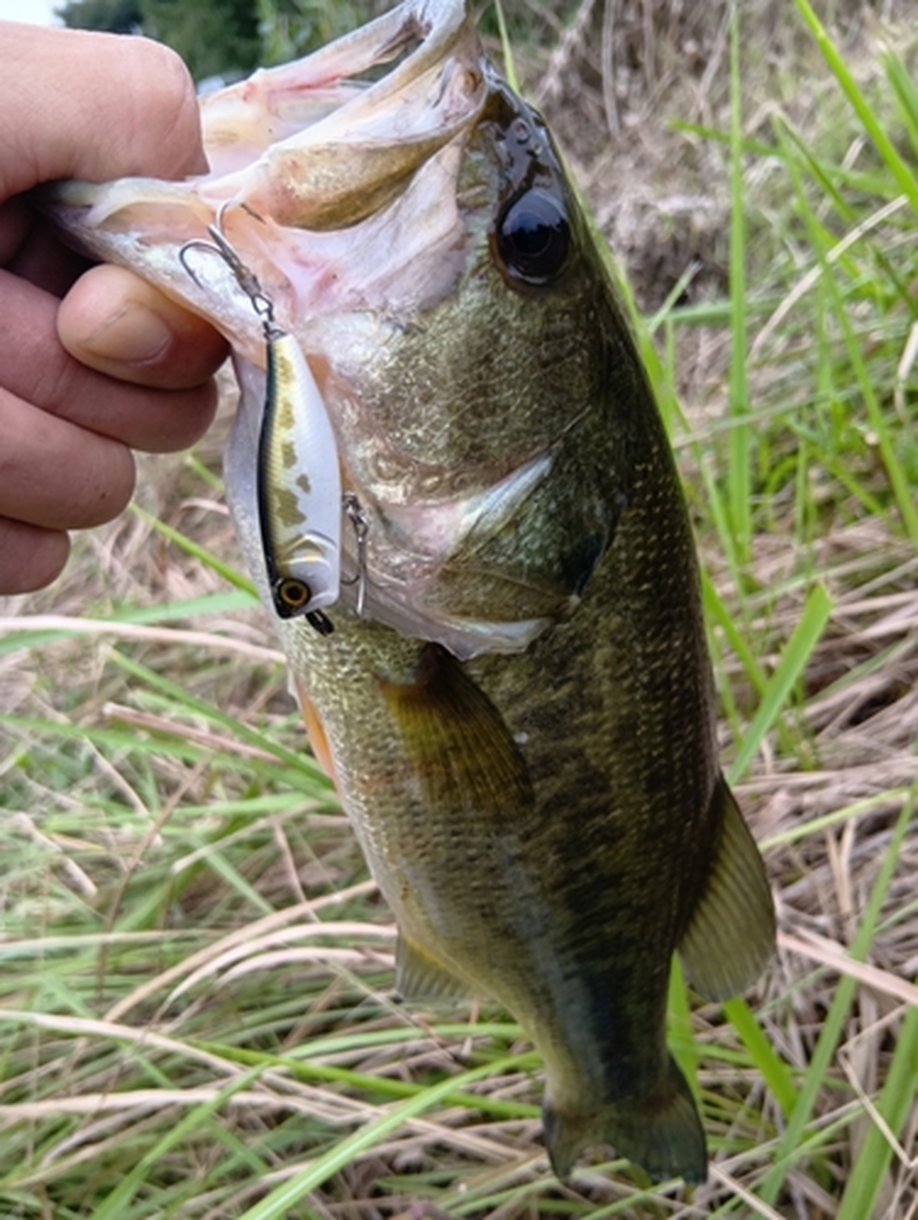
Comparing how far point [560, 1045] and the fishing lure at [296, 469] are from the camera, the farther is point [560, 1045].
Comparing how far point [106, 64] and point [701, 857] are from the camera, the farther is point [701, 857].
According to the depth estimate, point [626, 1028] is 30.0 cm from the camera.
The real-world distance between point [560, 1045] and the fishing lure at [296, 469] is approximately 14.3 cm.
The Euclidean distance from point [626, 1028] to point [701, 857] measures 3.8 cm.
